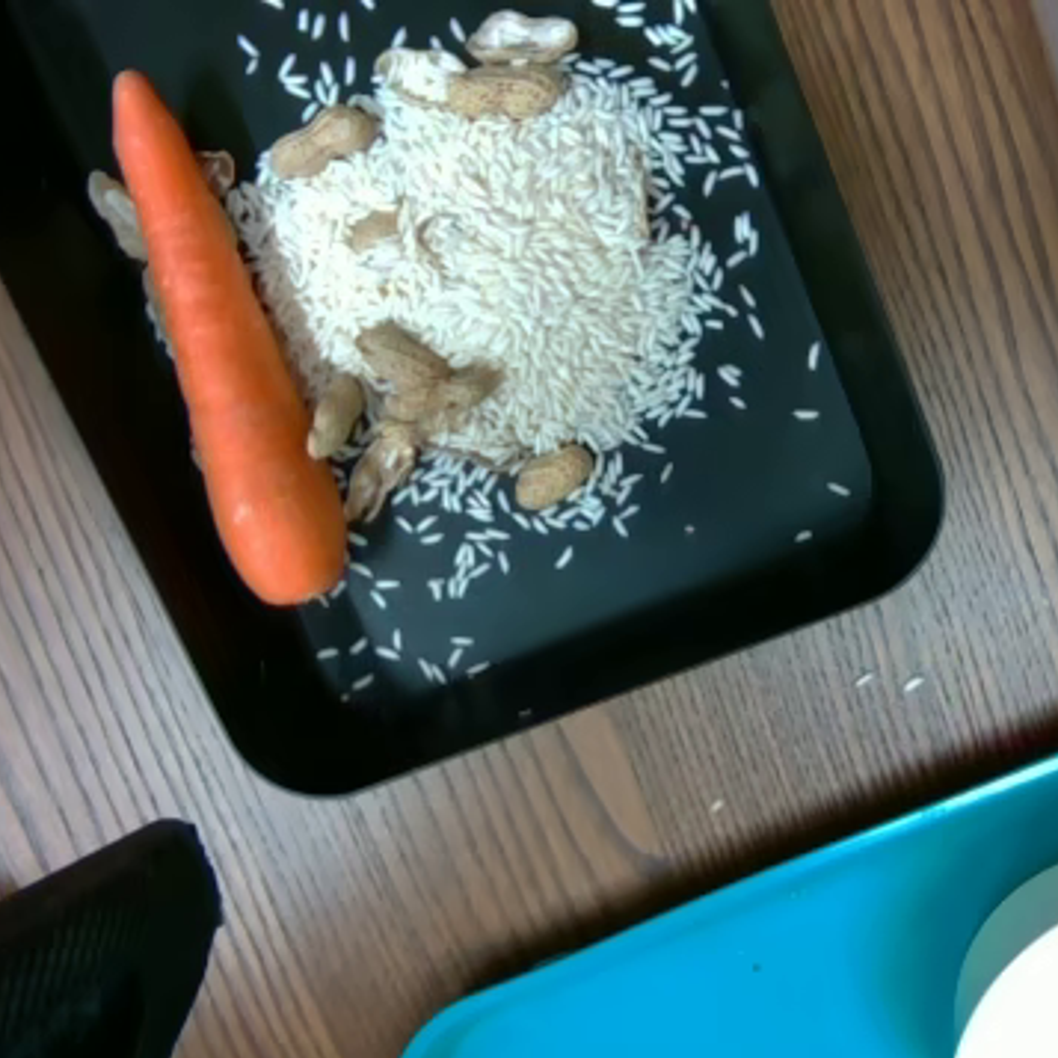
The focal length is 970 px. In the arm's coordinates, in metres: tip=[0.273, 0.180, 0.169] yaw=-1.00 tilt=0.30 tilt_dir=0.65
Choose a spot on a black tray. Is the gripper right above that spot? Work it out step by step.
Black tray: pixel (686, 591)
Spot straight below the gripper: (685, 563)
Error right in the picture ≈ 0.000 m
Error up in the picture ≈ -0.007 m
Picture right, in the arm's axes = (cos(yaw), sin(yaw)) = (cos(-1.00), sin(-1.00)) = (0.540, -0.841)
Picture up, in the arm's axes = (-sin(yaw), cos(yaw)) = (0.841, 0.540)
Move = error right × picture right + error up × picture up = 0.000 × (0.540, -0.841) + (-0.007) × (0.841, 0.540) = (-0.006, -0.004) m
Target = tip + move = (0.273, 0.180) + (-0.006, -0.004) = (0.267, 0.176) m
Distance to move = √((-0.006)² + (-0.004)²) = 0.007 m
Lined up (within 0.02 m)? 0.007 < 0.02, so yes
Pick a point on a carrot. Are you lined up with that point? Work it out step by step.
Carrot: pixel (271, 487)
Spot straight below the gripper: (685, 563)
Error right in the picture ≈ -0.103 m
Error up in the picture ≈ 0.022 m
Picture right, in the arm's axes = (cos(yaw), sin(yaw)) = (cos(-1.00), sin(-1.00)) = (0.540, -0.841)
Picture up, in the arm's axes = (-sin(yaw), cos(yaw)) = (0.841, 0.540)
Move = error right × picture right + error up × picture up = -0.103 × (0.540, -0.841) + 0.022 × (0.841, 0.540) = (-0.037, 0.099) m
Target = tip + move = (0.273, 0.180) + (-0.037, 0.099) = (0.236, 0.279) m
Distance to move = √((-0.037)² + 0.099²) = 0.106 m
Lined up (within 0.02 m)? 0.106 ≥ 0.02, so no
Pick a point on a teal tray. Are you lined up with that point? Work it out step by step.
Teal tray: pixel (792, 973)
Spot straight below the gripper: (685, 563)
Error right in the picture ≈ 0.033 m
Error up in the picture ≈ -0.124 m
Picture right, in the arm's axes = (cos(yaw), sin(yaw)) = (cos(-1.00), sin(-1.00)) = (0.540, -0.841)
Picture up, in the arm's axes = (-sin(yaw), cos(yaw)) = (0.841, 0.540)
Move = error right × picture right + error up × picture up = 0.033 × (0.540, -0.841) + (-0.124) × (0.841, 0.540) = (-0.086, -0.095) m
Target = tip + move = (0.273, 0.180) + (-0.086, -0.095) = (0.187, 0.085) m
Distance to move = √((-0.086)² + (-0.095)²) = 0.128 m
Lined up (within 0.02 m)? 0.128 ≥ 0.02, so no
